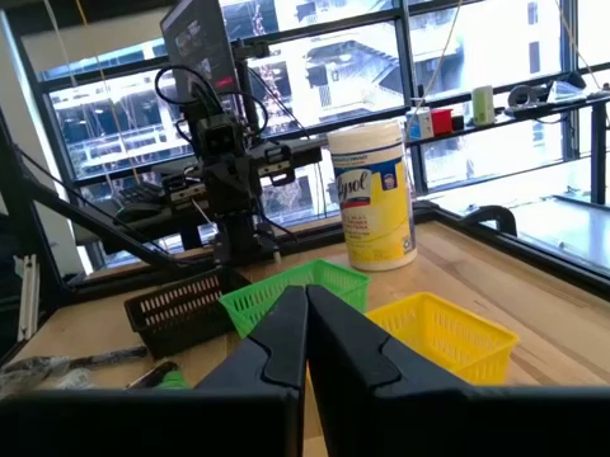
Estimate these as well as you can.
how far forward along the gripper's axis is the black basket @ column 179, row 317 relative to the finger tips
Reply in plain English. The approach depth from the fingertips to the black basket @ column 179, row 317 is about 34.3 cm.
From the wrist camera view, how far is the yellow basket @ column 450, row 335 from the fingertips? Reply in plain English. Measured from the fingertips, the yellow basket @ column 450, row 335 is 32.4 cm away.
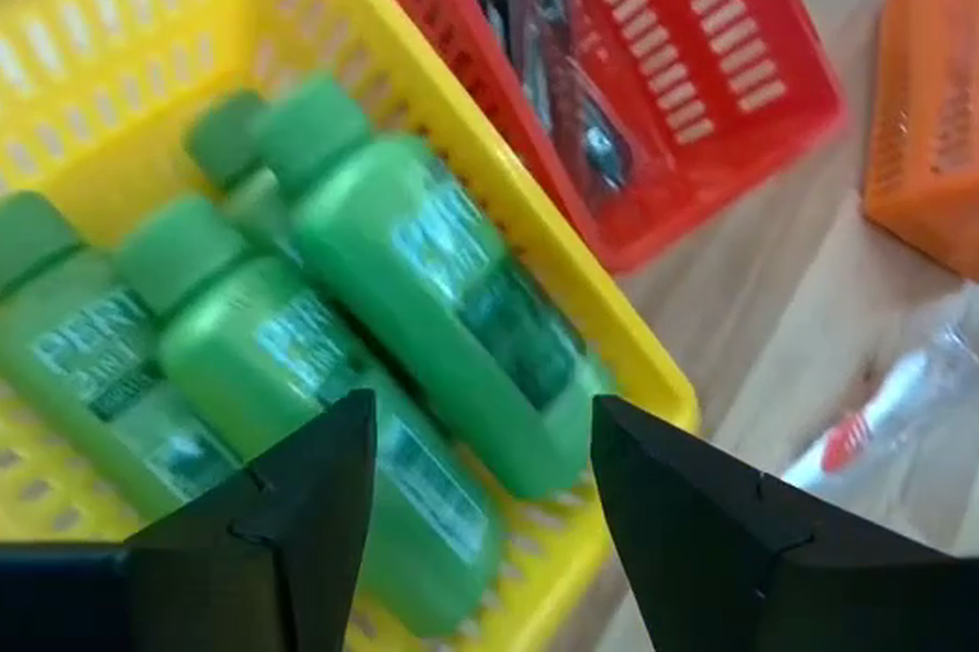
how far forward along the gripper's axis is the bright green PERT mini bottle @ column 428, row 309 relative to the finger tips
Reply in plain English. The approach depth from the fingertips to the bright green PERT mini bottle @ column 428, row 309 is about 3.0 cm.
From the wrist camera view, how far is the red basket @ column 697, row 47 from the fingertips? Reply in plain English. Measured from the fingertips, the red basket @ column 697, row 47 is 21.6 cm away.
